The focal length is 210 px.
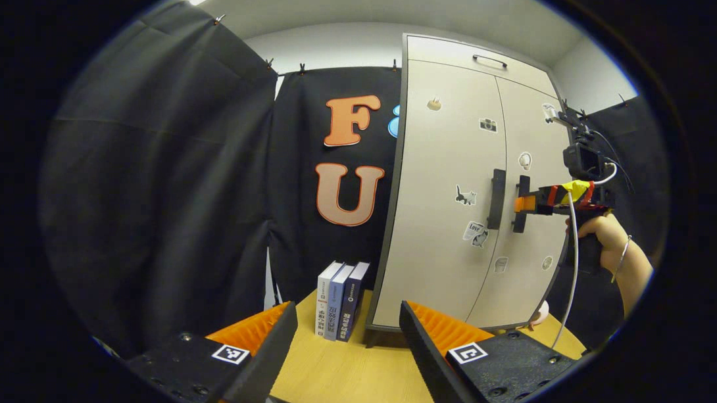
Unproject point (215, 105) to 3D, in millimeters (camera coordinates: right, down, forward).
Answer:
(-613, -476, 664)

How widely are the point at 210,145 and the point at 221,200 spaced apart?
0.279 meters

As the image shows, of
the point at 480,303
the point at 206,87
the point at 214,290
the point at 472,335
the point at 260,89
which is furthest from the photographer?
the point at 260,89

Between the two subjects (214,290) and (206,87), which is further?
(214,290)

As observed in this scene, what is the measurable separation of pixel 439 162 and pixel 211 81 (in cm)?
94.7

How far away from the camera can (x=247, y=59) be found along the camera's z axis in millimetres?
732

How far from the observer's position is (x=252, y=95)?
2.890 ft

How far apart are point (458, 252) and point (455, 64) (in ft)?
1.960

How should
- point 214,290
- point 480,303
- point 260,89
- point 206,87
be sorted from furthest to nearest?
point 260,89
point 214,290
point 206,87
point 480,303

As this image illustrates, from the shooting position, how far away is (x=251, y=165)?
97.0cm

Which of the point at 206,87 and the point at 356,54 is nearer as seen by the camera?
the point at 206,87

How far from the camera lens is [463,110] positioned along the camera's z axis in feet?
1.459

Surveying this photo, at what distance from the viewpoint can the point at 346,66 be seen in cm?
110.3

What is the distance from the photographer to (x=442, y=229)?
1.535 feet

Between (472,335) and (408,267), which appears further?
(408,267)

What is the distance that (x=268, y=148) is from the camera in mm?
1079

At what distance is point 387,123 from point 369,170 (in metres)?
0.314

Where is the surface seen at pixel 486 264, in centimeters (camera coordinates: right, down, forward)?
(33.3, 18.4, 45.1)

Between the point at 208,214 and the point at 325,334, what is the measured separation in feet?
2.289

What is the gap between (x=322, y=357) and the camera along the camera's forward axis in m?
0.484

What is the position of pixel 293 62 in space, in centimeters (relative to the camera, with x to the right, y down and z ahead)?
(-44.8, -112.3, 112.5)

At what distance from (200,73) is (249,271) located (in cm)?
111.5

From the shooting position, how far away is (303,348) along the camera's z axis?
1.714 ft
